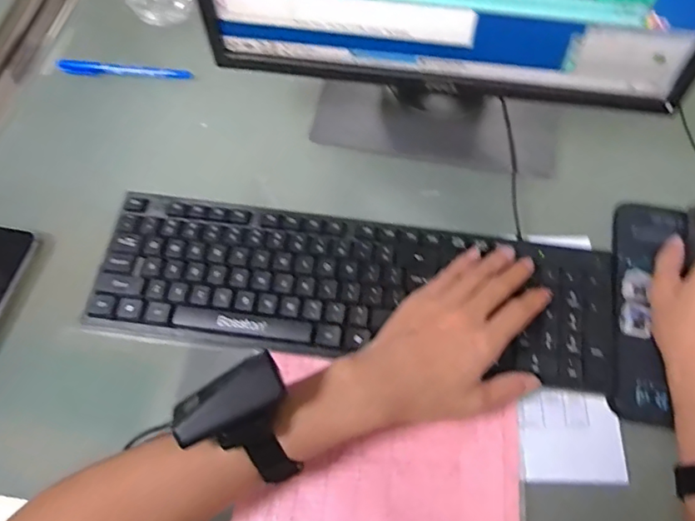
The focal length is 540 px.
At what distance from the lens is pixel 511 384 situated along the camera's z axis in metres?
0.40

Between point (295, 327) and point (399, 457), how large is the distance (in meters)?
0.13

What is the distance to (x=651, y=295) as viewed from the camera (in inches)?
17.41

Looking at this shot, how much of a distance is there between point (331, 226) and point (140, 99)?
27.1cm

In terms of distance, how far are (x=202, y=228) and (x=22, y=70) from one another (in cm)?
31.1

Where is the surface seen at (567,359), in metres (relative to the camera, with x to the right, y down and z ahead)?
(0.175, 0.079, 0.418)

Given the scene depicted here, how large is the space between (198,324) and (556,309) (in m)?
0.29

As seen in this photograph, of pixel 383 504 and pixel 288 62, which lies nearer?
pixel 383 504

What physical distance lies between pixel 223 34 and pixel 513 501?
44.0 centimetres

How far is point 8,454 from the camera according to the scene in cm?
46.4

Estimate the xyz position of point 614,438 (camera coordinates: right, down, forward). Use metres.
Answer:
(0.210, 0.140, 0.411)

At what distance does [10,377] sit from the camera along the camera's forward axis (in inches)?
18.83

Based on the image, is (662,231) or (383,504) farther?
(662,231)

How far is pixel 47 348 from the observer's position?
0.50 metres

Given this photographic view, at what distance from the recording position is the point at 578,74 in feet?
1.43

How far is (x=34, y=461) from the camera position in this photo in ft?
1.54

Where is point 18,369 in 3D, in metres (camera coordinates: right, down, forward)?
(-0.277, 0.092, 0.482)

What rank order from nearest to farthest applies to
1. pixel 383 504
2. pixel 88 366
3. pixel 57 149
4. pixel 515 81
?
pixel 383 504, pixel 515 81, pixel 88 366, pixel 57 149

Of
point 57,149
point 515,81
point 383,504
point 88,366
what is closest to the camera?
point 383,504

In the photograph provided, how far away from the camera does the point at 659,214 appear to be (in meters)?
0.49

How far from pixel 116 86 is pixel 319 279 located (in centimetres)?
32.9

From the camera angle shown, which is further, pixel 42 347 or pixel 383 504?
pixel 42 347

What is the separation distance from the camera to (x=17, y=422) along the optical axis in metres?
0.47
